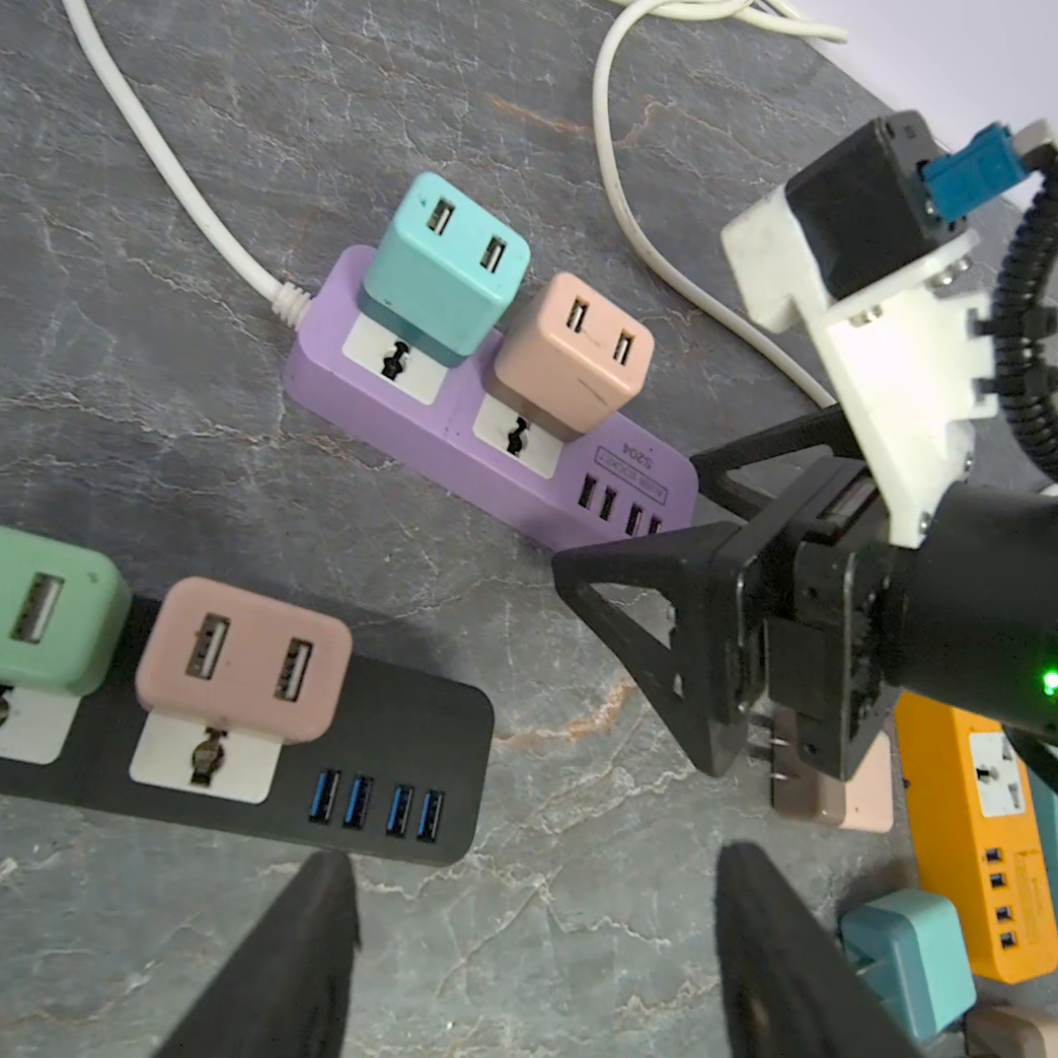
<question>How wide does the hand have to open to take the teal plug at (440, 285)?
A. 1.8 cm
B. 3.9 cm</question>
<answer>B.</answer>
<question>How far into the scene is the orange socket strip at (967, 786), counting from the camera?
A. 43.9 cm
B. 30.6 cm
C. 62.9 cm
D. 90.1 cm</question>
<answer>B.</answer>
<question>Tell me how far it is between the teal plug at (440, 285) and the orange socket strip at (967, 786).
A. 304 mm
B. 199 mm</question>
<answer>A.</answer>
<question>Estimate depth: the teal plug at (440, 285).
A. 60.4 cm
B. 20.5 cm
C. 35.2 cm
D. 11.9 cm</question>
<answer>B.</answer>
